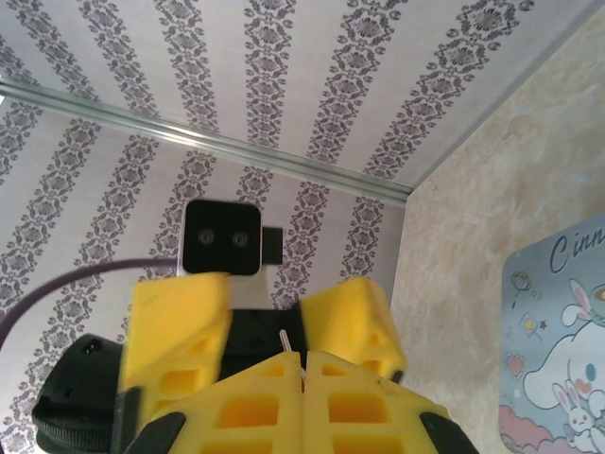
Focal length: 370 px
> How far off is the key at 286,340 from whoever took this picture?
The distance between the lens and the key at 286,340 is 18 centimetres.
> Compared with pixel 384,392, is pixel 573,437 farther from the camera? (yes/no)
yes
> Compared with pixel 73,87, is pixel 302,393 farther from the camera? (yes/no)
no
